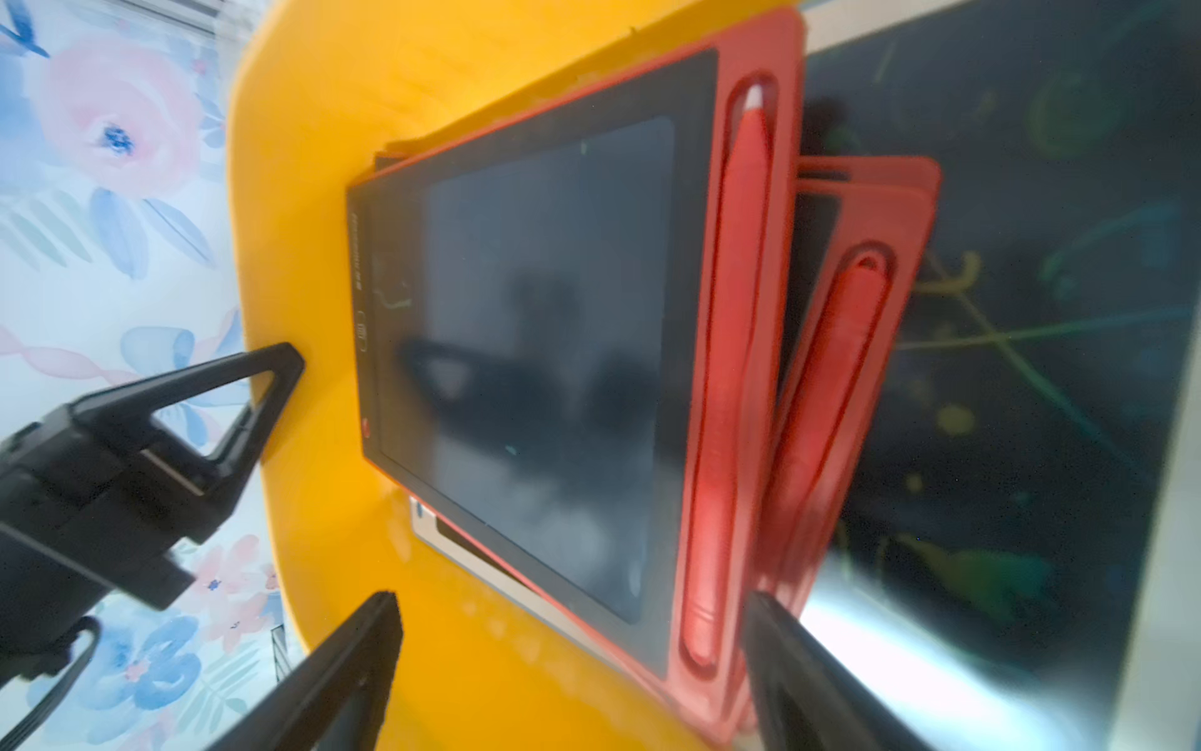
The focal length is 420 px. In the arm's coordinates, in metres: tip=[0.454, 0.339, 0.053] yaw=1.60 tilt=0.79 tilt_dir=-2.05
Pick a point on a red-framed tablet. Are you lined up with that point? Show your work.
Red-framed tablet: pixel (569, 254)
Going straight down, the gripper lands at: (642, 567)
Gap right in the picture ≈ -0.026 m
Gap up in the picture ≈ 0.080 m
Picture right, in the arm's axes = (cos(yaw), sin(yaw)) = (cos(1.60), sin(1.60)) = (-0.029, 1.000)
Picture up, in the arm's axes = (-sin(yaw), cos(yaw)) = (-1.000, -0.029)
Move = gap right × picture right + gap up × picture up = -0.026 × (-0.029, 1.000) + 0.080 × (-1.000, -0.029) = (-0.079, -0.028) m
New position = tip + move = (0.454, 0.339) + (-0.079, -0.028) = (0.375, 0.311) m
Distance to move = √((-0.079)² + (-0.028)²) = 0.084 m
Lined up (within 0.02 m)? 0.084 ≥ 0.02, so no
